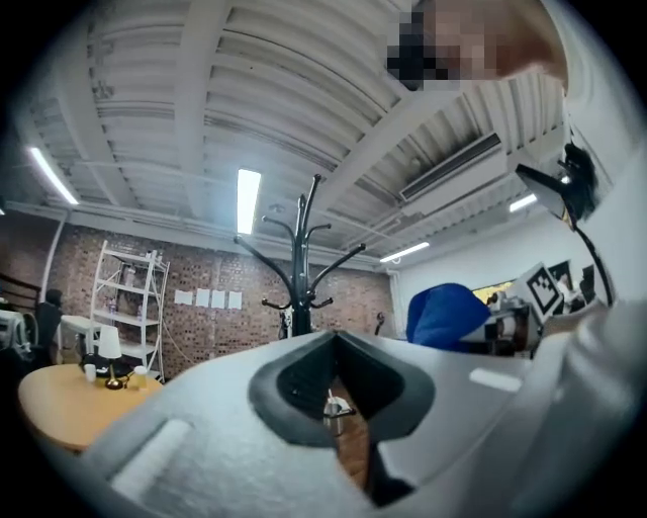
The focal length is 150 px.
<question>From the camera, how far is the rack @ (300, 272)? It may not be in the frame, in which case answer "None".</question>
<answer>42 centimeters</answer>
